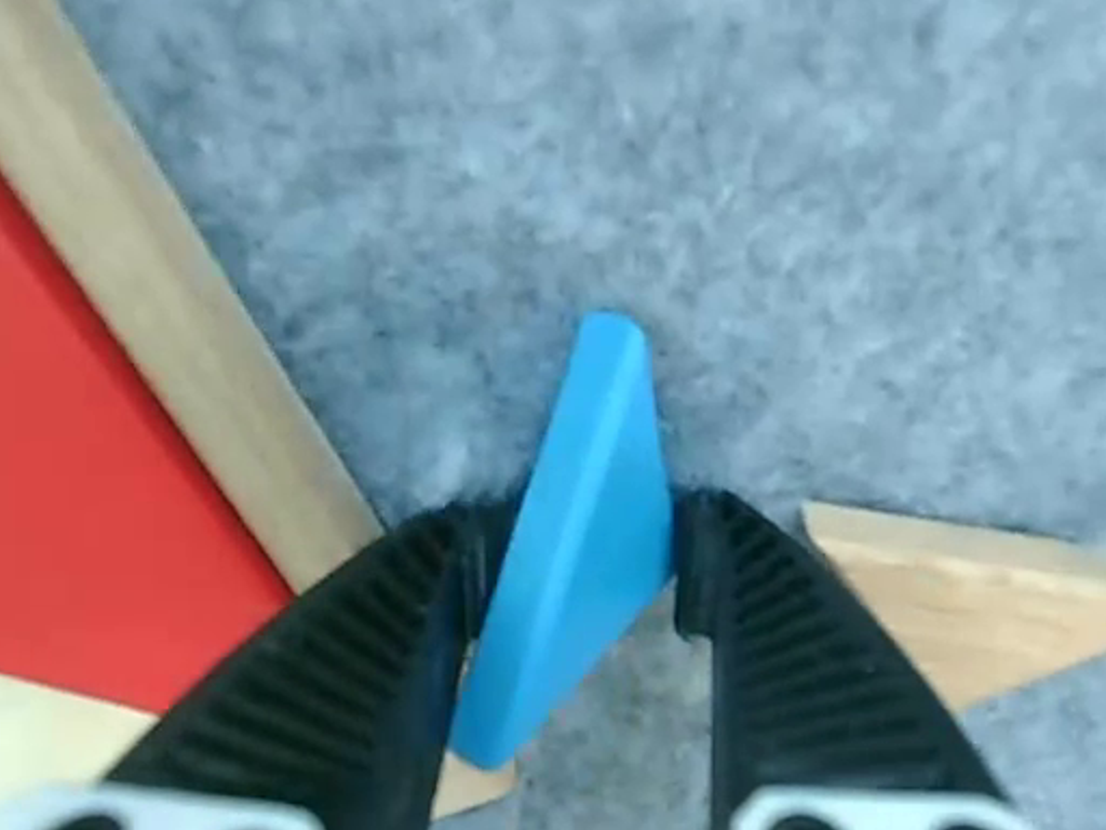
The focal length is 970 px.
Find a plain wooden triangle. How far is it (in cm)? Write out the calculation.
Position in the image: (983, 599)
Opposite edges: (987, 699), (1013, 533)
Apparent size = sqrt((1013 - 987)^2 + (699 - 533)^2) = 168 px
Real size ≈ 2.1 cm
Distance from the camera = focal length * real size / apparent size = 970 * 2.1 / 168 = 12.1 cm
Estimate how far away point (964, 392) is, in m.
0.108
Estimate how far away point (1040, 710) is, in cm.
13.0
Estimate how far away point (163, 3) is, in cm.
9.6
